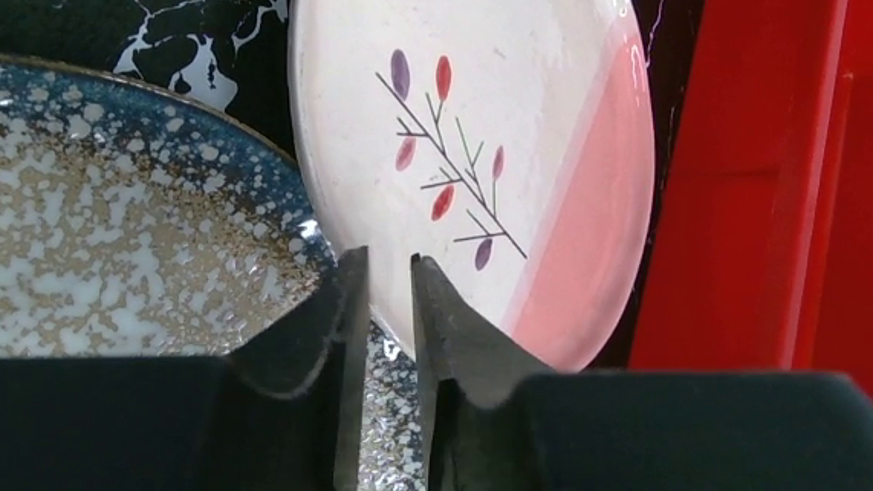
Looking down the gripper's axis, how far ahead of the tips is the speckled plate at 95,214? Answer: Around 0.3 inches forward.
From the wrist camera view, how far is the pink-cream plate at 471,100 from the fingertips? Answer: Approximately 3.2 inches.
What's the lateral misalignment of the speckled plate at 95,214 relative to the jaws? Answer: Roughly 2.9 inches left.
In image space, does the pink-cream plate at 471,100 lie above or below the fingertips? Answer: The pink-cream plate at 471,100 appears above the fingertips in the image.
